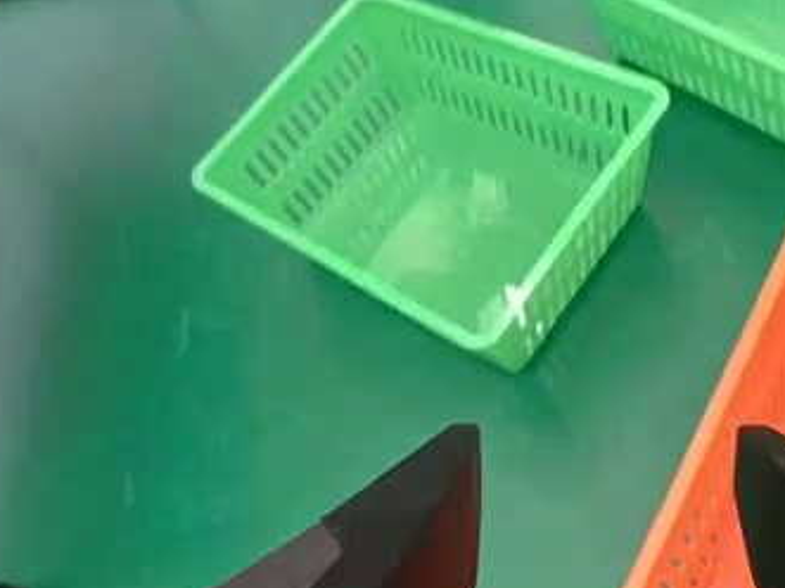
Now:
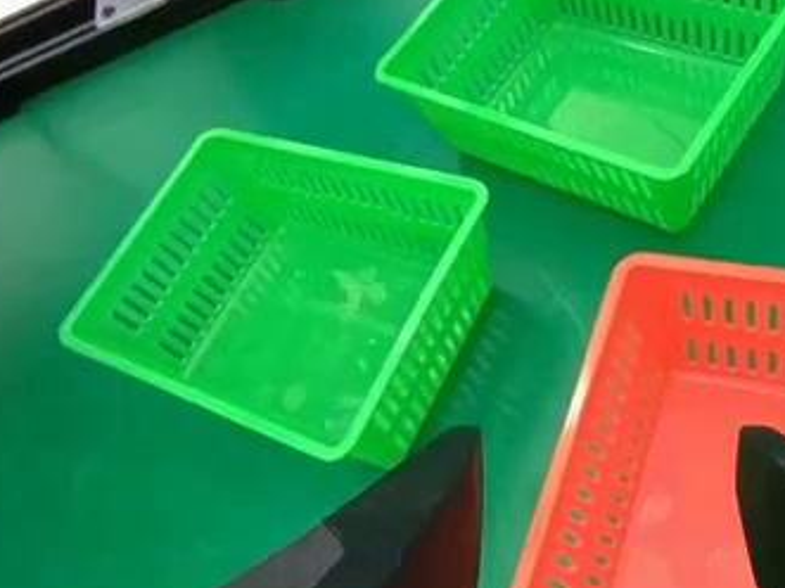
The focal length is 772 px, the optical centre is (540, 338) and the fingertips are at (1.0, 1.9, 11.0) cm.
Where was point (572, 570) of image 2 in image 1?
[711, 504]
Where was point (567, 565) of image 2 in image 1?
[709, 498]
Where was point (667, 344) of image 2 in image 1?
out of view
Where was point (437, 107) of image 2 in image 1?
out of view
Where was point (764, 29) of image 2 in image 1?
out of view
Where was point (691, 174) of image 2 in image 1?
out of view
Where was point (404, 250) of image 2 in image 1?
[550, 148]
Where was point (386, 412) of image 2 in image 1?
[528, 311]
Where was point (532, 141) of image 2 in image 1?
[717, 50]
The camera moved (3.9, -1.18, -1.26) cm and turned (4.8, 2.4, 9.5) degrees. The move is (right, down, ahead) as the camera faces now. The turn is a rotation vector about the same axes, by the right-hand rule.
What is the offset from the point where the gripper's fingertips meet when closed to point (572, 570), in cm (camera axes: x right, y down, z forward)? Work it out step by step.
Same point in image 1: (711, 504)
Lens distortion: small
Without the rotation = (711, 504) rotated by (-4.8, -2.4, -9.5) degrees = (711, 542)
Disparity in x = 711 − 572 = 139 px
Pixels from centre = 711 − 540 = 171 px
Depth = (focal length × move right − pixels from centre × move ahead) ÷ disparity = (772 × 3.9 − 171 × (-1.26)) ÷ 139 = (3010.8 − (-215.46)) ÷ 139 = 3226.26 ÷ 139 = 23.2 cm
Right of the camera = (x − centre x) × depth ÷ focal length = (572 − 540) × 23.2 ÷ 772 = 1.0 cm
Down from the camera = (y − centre y) × depth ÷ focal length = (570 − 338) × 23.2 ÷ 772 = 7.0 cm
Offset = (right, down, depth) − fingertips = (1.0, 7.0, 23.2) − (1.0, 1.9, 11.0) = (0.0, 5.1, 12.2) cm
If I closed now, would that point be between the fingertips? no
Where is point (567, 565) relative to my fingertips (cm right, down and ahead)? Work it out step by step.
Same point in image 1: (709, 498)
Lens distortion: small
Without the rotation = (709, 498) rotated by (-4.8, -2.4, -9.5) degrees = (708, 537)
Disparity in x = 708 − 567 = 141 px
Pixels from centre = 708 − 540 = 168 px
Depth = (focal length × move right − pixels from centre × move ahead) ÷ disparity = (772 × 3.9 − 168 × (-1.26)) ÷ 141 = (3010.8 − (-211.68)) ÷ 141 = 3222.48 ÷ 141 = 22.9 cm
Right of the camera = (x − centre x) × depth ÷ focal length = (567 − 540) × 22.9 ÷ 772 = 0.8 cm
Down from the camera = (y − centre y) × depth ÷ focal length = (565 − 338) × 22.9 ÷ 772 = 6.7 cm
Offset = (right, down, depth) − fingertips = (0.8, 6.7, 22.9) − (1.0, 1.9, 11.0) = (-0.2, 4.8, 11.9) cm
If I closed now, would that point be between the fingertips? no
